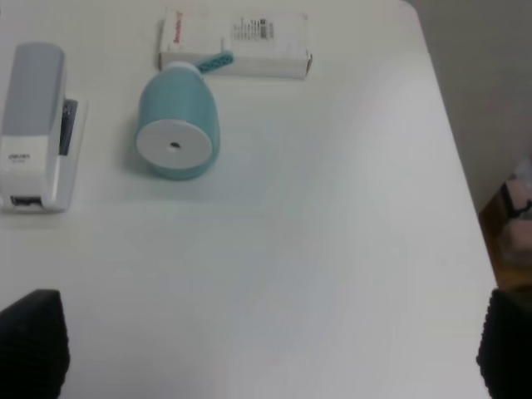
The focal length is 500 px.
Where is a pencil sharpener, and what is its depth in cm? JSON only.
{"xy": [176, 125], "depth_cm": 38.0}
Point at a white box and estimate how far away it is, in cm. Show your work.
Position in the image: (237, 41)
Edge pixels: (160, 39), (309, 46)
Size in pixels = √((309 − 160)² + (46 − 39)²) = 149 px
Real size ≈ 15.1 cm
Distance from the camera = focal length × real size / size in pixels = 500 × 15.1 / 149 = 50.7 cm
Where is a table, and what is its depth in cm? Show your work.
Position in the image: (332, 233)
Edge pixels: (72, 199), (471, 199)
Size in pixels = 471 − 72 = 399 px
Real size ≈ 35.5 cm
Distance from the camera = focal length × real size / size in pixels = 500 × 35.5 / 399 = 44.5 cm
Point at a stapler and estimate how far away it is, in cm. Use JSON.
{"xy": [35, 125], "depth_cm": 39.1}
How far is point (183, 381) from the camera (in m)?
0.35
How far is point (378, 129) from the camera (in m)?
0.51
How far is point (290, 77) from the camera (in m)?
0.54
